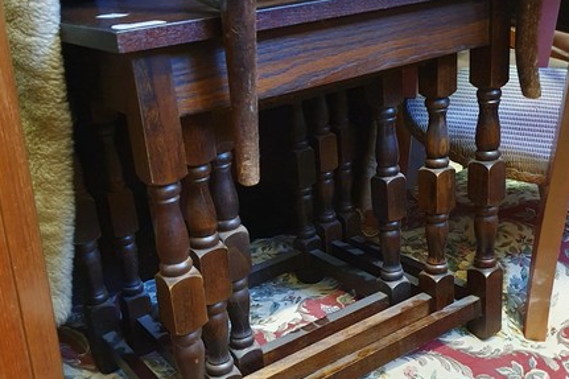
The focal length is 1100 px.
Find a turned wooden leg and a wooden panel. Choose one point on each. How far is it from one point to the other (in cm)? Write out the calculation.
Turned wooden leg: pixel (176, 264), depth ~ 118.2 cm
Wooden panel: pixel (334, 50), depth ~ 122.0 cm
Difference in the image plane ~ 29.2 cm
Depth difference = 122.0 - 118.2 = 3.8 cm
Distance = sqrt(difference in the image plane**2 + depth difference**2) = sqrt(29.2**2 + 3.8**2) = 29.4 cm
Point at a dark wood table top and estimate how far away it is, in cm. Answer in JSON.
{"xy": [271, 7], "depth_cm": 114.9}
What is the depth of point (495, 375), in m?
1.453
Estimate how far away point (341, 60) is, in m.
1.231
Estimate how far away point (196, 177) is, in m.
1.197
